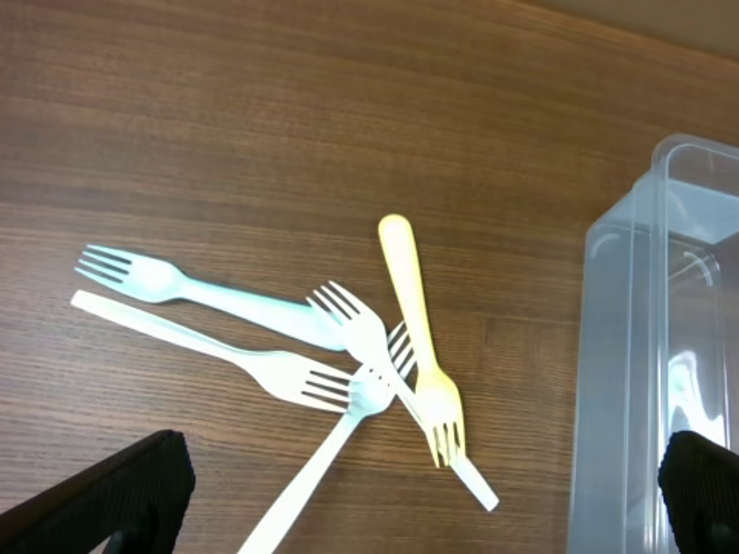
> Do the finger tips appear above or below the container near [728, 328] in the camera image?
In the camera image, the finger tips are below the container near [728, 328].
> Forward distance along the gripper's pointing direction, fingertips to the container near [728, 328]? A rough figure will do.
The container near [728, 328] is 24 centimeters ahead.
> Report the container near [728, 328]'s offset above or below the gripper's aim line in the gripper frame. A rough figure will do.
It's 12 centimeters down.
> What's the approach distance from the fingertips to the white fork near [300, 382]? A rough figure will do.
About 16 centimeters along the axis.
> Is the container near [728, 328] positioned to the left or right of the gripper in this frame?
Right, as far as I can tell.
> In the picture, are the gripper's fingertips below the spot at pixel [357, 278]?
Yes.
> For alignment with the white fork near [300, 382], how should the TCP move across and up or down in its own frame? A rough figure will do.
Move 7 centimeters left and 11 centimeters down.
